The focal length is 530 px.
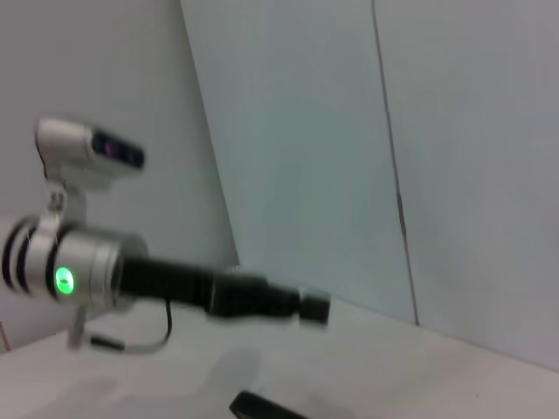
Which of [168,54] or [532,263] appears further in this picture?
[168,54]

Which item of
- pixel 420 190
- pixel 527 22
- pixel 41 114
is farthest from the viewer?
pixel 41 114

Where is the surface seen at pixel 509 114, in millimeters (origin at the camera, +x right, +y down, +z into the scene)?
(184, -79, 437)

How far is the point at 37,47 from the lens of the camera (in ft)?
2.35

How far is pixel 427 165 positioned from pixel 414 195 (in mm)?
39

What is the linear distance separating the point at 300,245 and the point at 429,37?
14.23 inches

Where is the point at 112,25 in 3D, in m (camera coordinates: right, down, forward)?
(-0.247, -0.265, 0.763)

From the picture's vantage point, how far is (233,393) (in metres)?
0.55

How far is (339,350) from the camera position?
0.58 m

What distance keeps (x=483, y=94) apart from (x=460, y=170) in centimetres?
7.3

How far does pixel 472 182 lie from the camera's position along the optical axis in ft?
1.59

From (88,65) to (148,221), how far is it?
247mm

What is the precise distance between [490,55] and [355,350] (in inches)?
12.86

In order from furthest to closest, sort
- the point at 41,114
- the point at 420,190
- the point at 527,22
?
the point at 41,114 → the point at 420,190 → the point at 527,22

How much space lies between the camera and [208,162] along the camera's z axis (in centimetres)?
88.1

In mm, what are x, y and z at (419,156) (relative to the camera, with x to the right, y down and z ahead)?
(133, -54, 525)

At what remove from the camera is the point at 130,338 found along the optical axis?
72.2cm

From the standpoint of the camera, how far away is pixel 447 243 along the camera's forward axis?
0.53m

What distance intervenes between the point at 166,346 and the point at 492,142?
46.0cm

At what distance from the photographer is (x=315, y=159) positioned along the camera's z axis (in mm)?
661

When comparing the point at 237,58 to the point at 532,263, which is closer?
the point at 532,263

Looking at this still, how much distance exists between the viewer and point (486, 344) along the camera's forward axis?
52.9 centimetres
